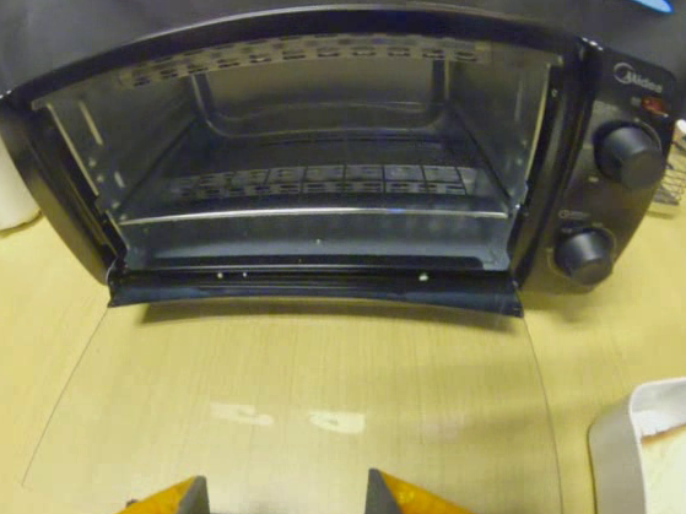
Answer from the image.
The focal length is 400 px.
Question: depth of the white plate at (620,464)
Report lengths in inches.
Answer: 5.5 inches from the camera.

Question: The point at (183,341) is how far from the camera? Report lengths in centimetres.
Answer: About 23.4 centimetres.

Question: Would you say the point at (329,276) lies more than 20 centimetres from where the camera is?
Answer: yep

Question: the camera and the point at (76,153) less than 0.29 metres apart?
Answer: yep

